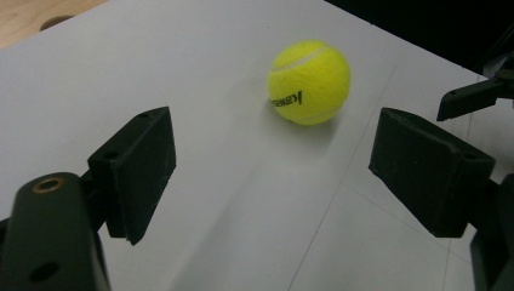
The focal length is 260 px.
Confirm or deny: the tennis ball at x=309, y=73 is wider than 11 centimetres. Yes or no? No
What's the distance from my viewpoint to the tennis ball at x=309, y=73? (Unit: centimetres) About 18.7 centimetres.
